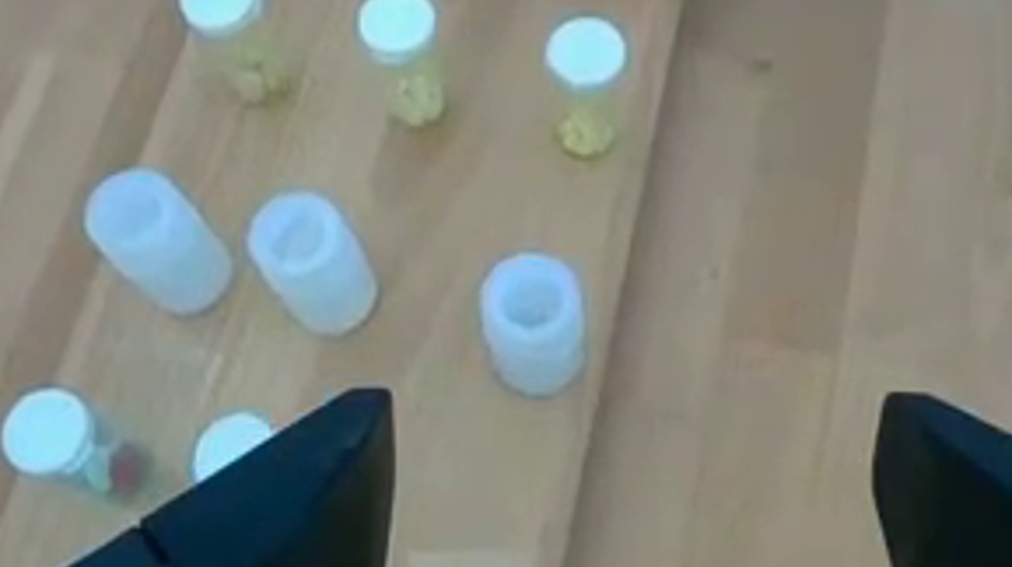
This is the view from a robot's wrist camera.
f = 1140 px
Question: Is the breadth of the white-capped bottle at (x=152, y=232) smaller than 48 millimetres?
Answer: yes

